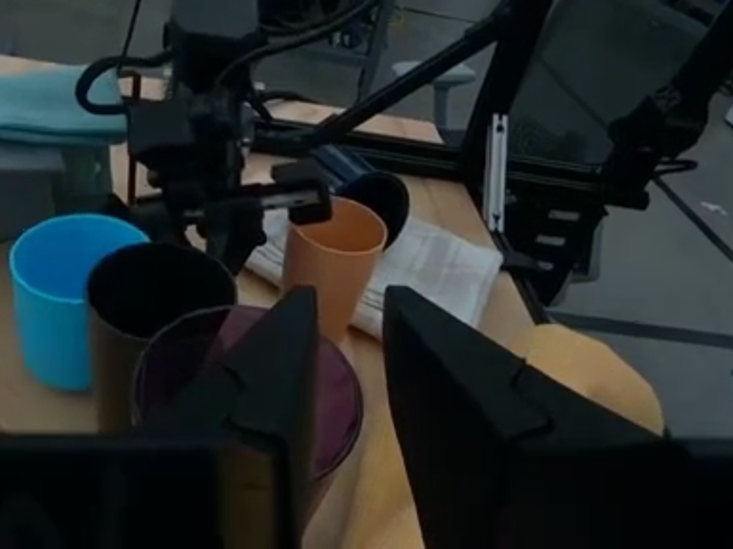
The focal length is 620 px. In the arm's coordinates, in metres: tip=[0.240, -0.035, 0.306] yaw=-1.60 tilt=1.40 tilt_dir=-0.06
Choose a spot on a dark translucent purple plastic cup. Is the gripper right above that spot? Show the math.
Dark translucent purple plastic cup: at (198, 338)
Going straight down, the gripper lands: below the image
Offset right in the image: about -0.034 m
Offset up in the image: about 0.125 m
Image right, in the arm's axes = (cos(yaw), sin(yaw)) = (cos(-1.60), sin(-1.60)) = (-0.029, -1.000)
Image up, in the arm's axes = (-sin(yaw), cos(yaw)) = (1.000, -0.029)
Move = offset right * image right + offset up * image up = -0.034 * (-0.029, -1.000) + 0.125 * (1.000, -0.029) = (0.126, 0.030) m
New position = tip + move = (0.240, -0.035) + (0.126, 0.030) = (0.366, -0.005) m
Distance to move = sqrt(0.126^2 + 0.030^2) = 0.130 m
Lined up (within 0.02 m)? 0.130 >= 0.02, so no
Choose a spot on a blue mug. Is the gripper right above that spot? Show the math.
Blue mug: at (63, 246)
Going straight down, the gripper lands: below the image
Offset right in the image: about -0.138 m
Offset up in the image: about 0.258 m
Image right, in the arm's axes = (cos(yaw), sin(yaw)) = (cos(-1.60), sin(-1.60)) = (-0.029, -1.000)
Image up, in the arm's axes = (-sin(yaw), cos(yaw)) = (1.000, -0.029)
Move = offset right * image right + offset up * image up = -0.138 * (-0.029, -1.000) + 0.258 * (1.000, -0.029) = (0.262, 0.131) m
New position = tip + move = (0.240, -0.035) + (0.262, 0.131) = (0.502, 0.096) m
Distance to move = sqrt(0.262^2 + 0.131^2) = 0.293 m
Lined up (within 0.02 m)? 0.293 >= 0.02, so no
